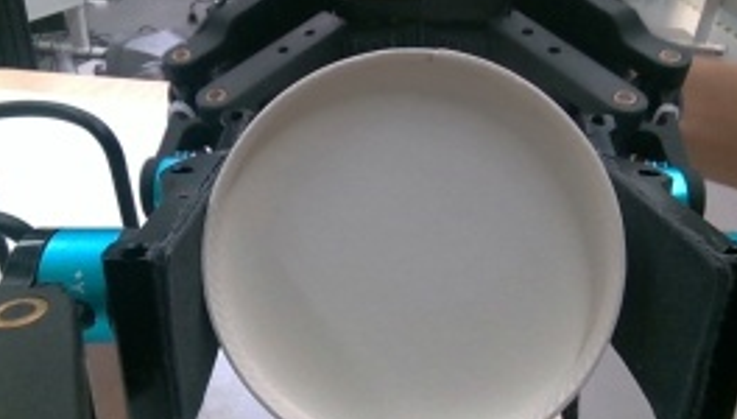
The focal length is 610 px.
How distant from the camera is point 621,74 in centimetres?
15.2

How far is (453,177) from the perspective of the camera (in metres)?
0.081

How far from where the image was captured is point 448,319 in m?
0.079

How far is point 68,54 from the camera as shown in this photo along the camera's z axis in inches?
95.54

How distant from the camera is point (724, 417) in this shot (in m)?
0.075

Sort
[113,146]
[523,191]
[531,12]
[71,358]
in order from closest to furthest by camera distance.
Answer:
1. [71,358]
2. [523,191]
3. [531,12]
4. [113,146]

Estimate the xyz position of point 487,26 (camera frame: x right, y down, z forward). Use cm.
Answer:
(3.1, -4.8, 15.9)

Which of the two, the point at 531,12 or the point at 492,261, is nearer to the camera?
the point at 492,261

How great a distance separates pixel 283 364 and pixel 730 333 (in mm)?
53

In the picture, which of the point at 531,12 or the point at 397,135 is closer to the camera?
the point at 397,135

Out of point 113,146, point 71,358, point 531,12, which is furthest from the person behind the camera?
point 113,146

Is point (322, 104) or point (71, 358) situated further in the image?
point (322, 104)

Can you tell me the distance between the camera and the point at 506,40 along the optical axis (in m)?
0.155

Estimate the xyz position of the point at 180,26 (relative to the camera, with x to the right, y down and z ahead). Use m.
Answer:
(-0.939, -0.912, 2.968)

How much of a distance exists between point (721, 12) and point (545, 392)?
12.231ft

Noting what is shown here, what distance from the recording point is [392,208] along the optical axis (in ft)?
0.264

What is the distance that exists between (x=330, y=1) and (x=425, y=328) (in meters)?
0.116

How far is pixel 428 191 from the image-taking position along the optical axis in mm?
80

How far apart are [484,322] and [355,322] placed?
0.054 feet

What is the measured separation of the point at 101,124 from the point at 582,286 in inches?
7.78

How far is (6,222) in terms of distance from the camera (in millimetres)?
169

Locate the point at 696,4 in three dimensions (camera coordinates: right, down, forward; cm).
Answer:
(182.1, -114.1, 334.8)
